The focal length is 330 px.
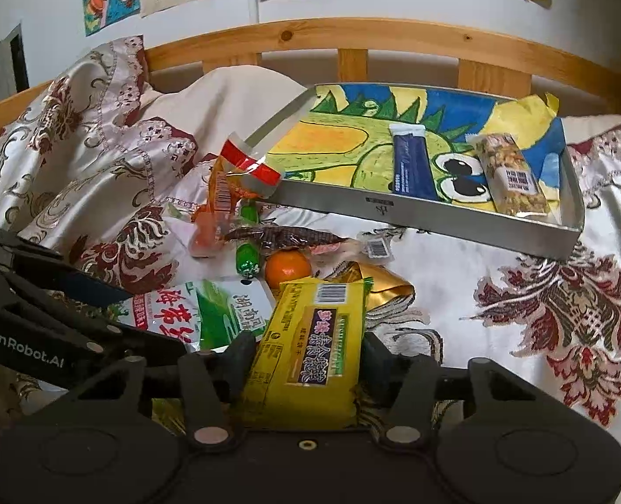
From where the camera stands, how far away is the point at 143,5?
1.712 ft

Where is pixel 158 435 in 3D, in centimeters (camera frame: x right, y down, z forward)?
(-2.9, 3.5, 5.0)

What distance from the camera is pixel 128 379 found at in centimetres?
7.1

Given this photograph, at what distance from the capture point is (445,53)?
0.39 meters

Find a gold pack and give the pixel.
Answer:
(379,284)

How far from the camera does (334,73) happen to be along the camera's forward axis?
1.558ft

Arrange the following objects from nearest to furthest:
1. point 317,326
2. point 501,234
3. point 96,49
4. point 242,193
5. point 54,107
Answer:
1. point 317,326
2. point 501,234
3. point 242,193
4. point 54,107
5. point 96,49

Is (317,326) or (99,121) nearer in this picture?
(317,326)

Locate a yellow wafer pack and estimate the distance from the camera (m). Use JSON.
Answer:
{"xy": [309, 346], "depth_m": 0.131}

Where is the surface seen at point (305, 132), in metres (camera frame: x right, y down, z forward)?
(-0.007, -0.160, 0.421)

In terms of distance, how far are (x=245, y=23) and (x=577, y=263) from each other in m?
0.64

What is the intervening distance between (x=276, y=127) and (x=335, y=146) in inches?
3.49

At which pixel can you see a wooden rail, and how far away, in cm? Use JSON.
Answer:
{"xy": [348, 35], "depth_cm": 42.2}

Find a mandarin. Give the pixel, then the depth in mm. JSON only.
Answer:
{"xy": [289, 269], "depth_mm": 227}

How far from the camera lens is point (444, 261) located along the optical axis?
229 mm

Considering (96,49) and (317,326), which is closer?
(317,326)

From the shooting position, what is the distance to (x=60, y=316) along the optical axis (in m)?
0.10

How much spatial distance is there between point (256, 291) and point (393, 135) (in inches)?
10.19

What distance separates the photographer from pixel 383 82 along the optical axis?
0.46m

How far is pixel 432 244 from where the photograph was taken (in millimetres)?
244

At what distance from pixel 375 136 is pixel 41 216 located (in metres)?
0.40
